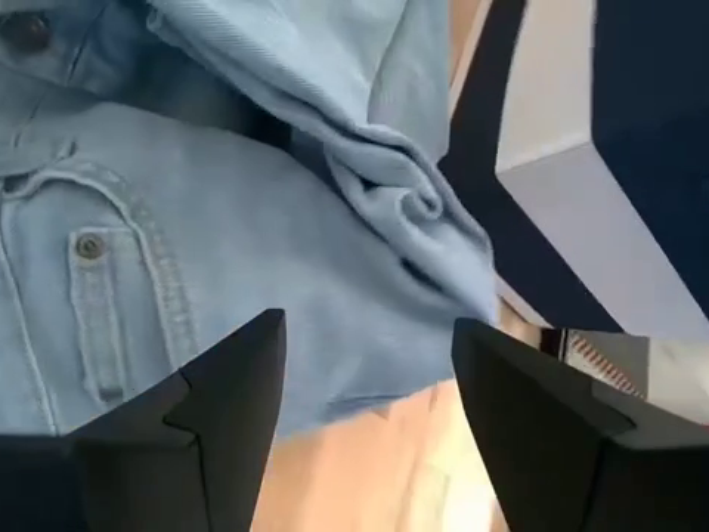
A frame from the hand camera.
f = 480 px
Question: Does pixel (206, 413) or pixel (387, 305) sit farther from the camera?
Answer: pixel (387, 305)

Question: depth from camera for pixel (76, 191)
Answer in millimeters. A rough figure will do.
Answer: 178 millimeters

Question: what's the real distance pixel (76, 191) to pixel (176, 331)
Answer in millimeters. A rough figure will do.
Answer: 67 millimeters

